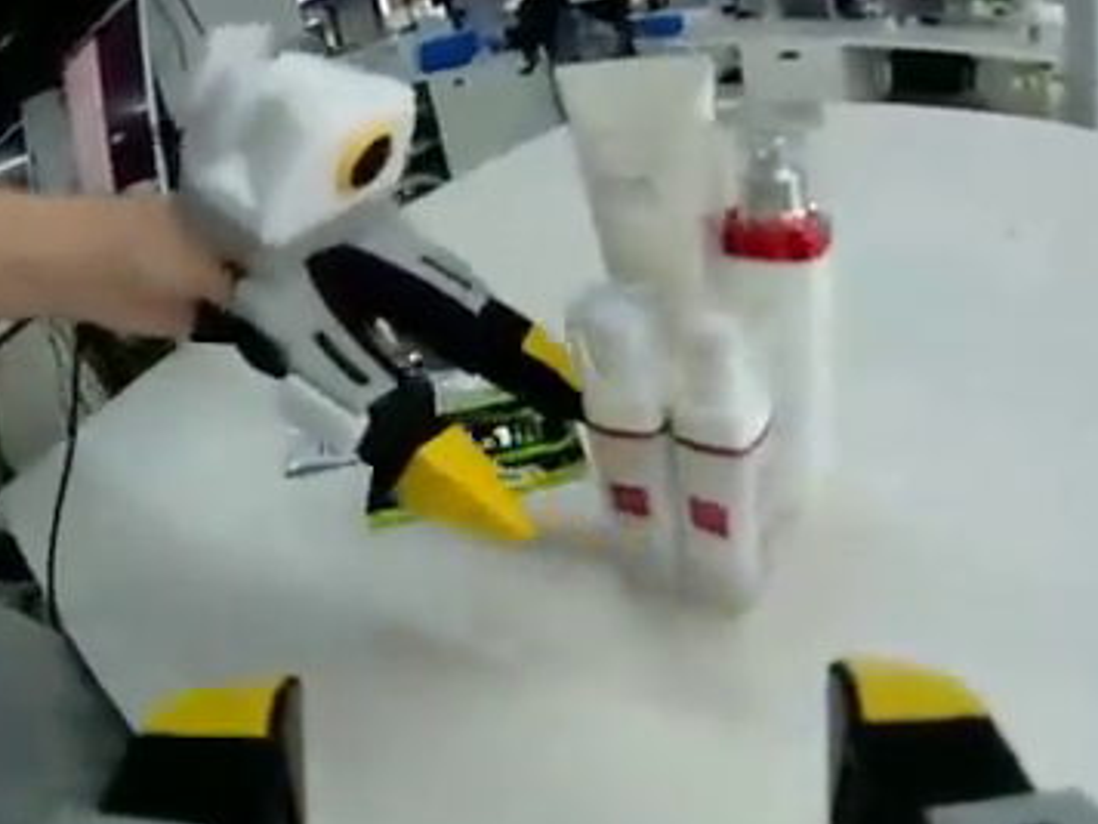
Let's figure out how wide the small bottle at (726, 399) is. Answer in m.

0.027 metres

